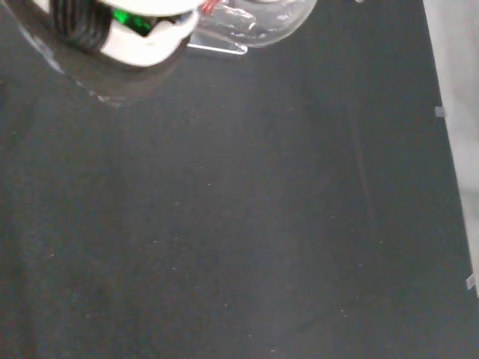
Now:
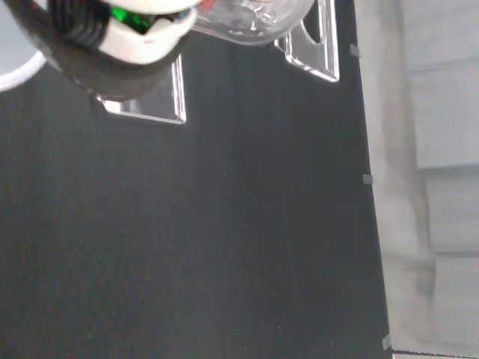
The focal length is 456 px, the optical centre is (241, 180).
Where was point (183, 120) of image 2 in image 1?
[244, 51]
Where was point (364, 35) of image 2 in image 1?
out of view
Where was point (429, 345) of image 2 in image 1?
out of view
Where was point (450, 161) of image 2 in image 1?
out of view
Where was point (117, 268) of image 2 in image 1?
[196, 204]
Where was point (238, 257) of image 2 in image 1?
[313, 194]
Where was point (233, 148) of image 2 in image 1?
[296, 80]
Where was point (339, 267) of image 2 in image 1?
[417, 204]
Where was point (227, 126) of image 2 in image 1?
[288, 57]
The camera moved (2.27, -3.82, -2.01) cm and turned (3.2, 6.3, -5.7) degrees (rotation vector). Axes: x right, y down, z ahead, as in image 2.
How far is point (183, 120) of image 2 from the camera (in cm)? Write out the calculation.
In image 1: (244, 51)
Lens distortion: small
Without the rotation = (244, 51) rotated by (-3.2, -6.3, 5.7) degrees = (206, 76)
Parallax in y = 76 − 120 = -44 px
Pixels from centre = 76 − 180 = -104 px
Depth = (focal length × move down − pixels from centre × move ahead) / parallax = (456 × (-3.82) − (-104) × (-2.01)) / (-44) = (-1741.92 − 209.04) / (-44) = -1950.96 / (-44) = 44.3 cm
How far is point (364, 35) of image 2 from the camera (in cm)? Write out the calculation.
In image 1: out of view, so can't triangulate
Depth ≈ 89.3 cm
